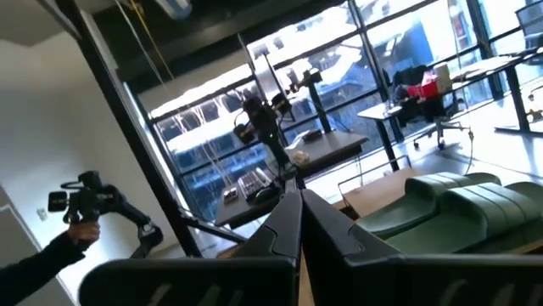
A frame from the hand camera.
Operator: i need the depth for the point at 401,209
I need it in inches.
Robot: 19.7
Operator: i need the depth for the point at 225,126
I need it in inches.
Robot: 151.7
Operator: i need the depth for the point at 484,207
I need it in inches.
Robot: 14.2
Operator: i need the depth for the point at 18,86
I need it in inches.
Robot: 108.7
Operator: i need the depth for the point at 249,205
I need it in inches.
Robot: 48.9
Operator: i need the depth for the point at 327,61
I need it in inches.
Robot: 145.1
